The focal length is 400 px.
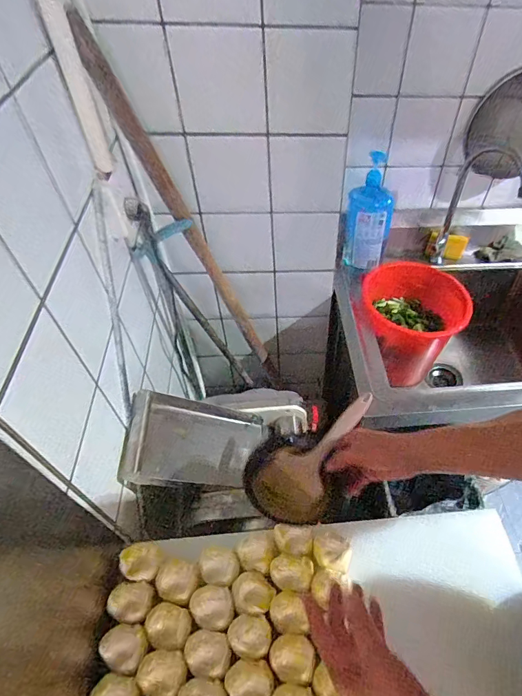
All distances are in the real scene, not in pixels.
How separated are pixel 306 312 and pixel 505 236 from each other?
0.633 meters

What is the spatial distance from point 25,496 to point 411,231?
42.52 inches

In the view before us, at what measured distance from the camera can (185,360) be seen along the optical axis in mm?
1045

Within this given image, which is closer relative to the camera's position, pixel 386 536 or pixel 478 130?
pixel 386 536

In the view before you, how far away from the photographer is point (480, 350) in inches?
51.00

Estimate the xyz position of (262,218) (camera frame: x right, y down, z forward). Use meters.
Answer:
(0.012, -0.276, 0.904)

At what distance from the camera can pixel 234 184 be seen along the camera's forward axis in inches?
33.29

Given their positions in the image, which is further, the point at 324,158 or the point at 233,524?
the point at 324,158

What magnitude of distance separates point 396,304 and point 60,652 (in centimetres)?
103.1

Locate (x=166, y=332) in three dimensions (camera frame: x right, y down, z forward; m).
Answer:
(-0.210, -0.029, 0.965)

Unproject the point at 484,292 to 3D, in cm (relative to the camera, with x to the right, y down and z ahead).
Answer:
(70.1, -17.0, 117.5)

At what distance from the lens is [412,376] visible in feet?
3.554

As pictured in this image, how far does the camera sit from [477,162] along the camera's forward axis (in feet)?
3.275

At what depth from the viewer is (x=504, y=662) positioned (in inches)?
18.03

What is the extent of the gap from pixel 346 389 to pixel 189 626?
888mm

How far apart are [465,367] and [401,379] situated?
15.85 inches

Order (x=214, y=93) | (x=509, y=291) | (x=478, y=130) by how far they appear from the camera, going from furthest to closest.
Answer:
(x=509, y=291)
(x=478, y=130)
(x=214, y=93)

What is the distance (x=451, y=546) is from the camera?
22.21 inches

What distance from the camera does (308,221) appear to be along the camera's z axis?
904mm

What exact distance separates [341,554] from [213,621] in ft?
0.633

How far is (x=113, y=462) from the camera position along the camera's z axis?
61.8 cm

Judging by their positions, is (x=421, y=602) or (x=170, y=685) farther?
(x=421, y=602)

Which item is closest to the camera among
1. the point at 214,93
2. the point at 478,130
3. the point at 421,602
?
the point at 421,602
